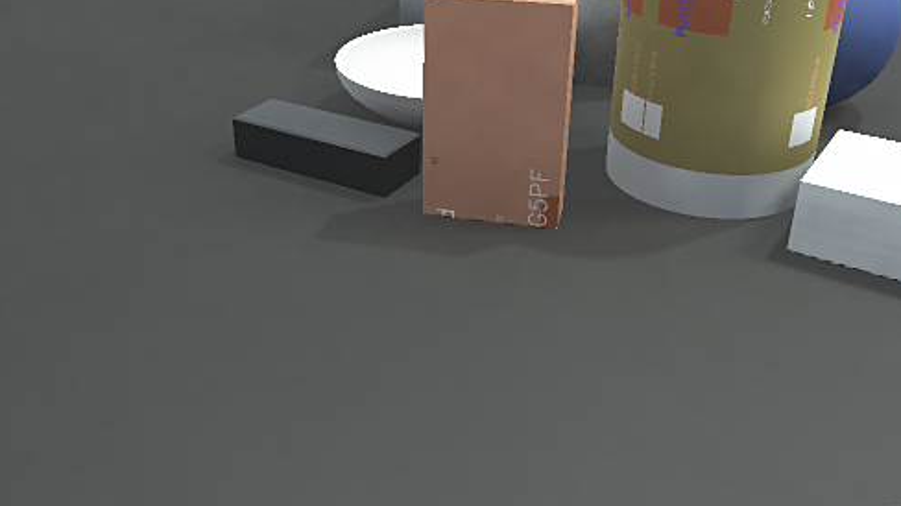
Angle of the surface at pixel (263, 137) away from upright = 1 degree
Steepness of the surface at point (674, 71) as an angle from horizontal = 90 degrees
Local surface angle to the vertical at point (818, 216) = 0 degrees
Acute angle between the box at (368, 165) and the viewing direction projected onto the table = 61 degrees
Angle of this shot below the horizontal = 30 degrees
